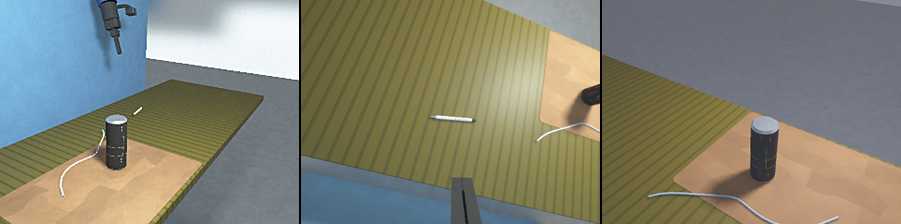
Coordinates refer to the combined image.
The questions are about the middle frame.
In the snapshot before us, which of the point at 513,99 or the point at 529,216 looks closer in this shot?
the point at 513,99

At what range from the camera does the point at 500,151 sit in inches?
15.01

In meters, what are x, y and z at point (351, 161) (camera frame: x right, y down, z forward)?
(-0.193, 0.096, 0.309)

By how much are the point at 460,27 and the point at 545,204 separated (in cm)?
49.1

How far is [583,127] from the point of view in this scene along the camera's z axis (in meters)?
0.45

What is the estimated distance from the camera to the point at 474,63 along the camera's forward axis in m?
0.42

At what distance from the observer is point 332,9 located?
1.195ft

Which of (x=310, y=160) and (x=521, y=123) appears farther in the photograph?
(x=310, y=160)

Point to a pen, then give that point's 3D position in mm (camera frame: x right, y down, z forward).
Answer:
[454,118], at (9, 15, 365)

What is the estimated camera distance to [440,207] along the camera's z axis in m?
0.79

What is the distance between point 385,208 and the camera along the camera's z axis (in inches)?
23.81

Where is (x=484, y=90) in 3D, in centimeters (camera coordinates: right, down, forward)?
(8.7, -5.4, 40.6)

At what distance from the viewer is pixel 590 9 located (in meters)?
1.53

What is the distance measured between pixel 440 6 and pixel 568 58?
1.344ft

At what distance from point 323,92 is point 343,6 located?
209mm

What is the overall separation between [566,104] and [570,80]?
78 mm

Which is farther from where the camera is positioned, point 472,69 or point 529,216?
point 529,216

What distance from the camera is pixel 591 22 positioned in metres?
1.50
